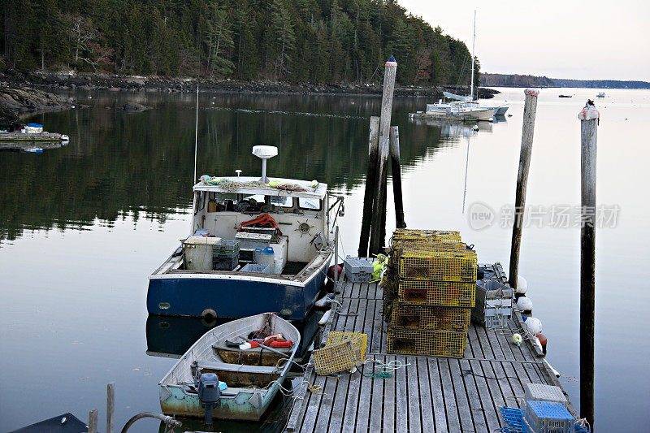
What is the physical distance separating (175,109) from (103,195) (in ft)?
129

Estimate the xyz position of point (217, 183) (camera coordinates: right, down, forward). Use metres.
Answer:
(-2.07, -0.64, 14.96)

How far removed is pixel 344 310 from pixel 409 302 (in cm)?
275

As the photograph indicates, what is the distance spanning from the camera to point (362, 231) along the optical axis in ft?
57.7

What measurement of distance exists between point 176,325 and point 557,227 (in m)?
15.5

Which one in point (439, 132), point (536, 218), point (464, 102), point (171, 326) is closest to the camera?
point (171, 326)

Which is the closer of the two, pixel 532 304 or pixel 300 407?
pixel 300 407

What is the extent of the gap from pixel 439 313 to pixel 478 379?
3.30 feet

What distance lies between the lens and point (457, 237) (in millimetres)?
12039

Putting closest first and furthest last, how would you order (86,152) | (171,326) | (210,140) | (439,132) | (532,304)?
(171,326) → (532,304) → (86,152) → (210,140) → (439,132)

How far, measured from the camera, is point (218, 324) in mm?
13273

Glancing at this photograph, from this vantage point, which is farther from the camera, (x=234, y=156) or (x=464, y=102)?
(x=464, y=102)

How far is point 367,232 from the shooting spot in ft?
57.4

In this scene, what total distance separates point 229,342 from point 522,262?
1060 cm

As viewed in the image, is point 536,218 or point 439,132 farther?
point 439,132

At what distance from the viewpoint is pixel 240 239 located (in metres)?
14.3

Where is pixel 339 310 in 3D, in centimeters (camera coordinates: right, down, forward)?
(23, 152, 1255)

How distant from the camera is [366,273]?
1434 centimetres

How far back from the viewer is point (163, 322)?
13.4m

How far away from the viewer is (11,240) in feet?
61.3

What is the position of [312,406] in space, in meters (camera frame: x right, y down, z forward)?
(-0.14, 2.12, 8.67)

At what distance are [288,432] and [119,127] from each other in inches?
1585

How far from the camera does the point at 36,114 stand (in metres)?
49.6
